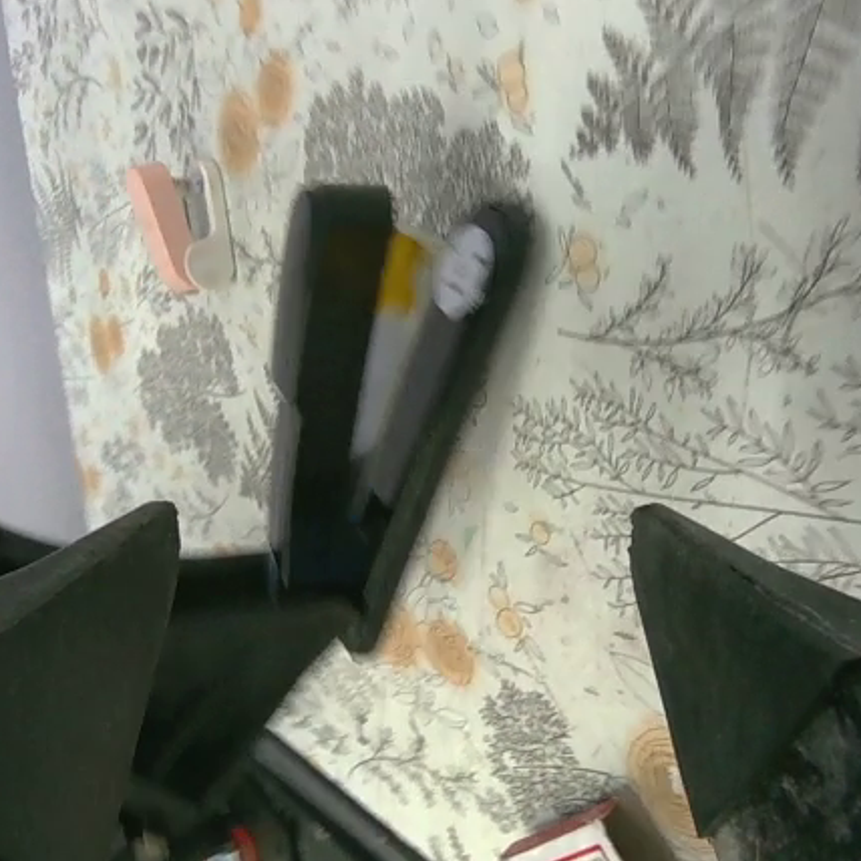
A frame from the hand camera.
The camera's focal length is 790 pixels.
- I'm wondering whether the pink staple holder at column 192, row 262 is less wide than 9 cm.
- yes
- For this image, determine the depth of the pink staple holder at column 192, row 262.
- about 38 cm
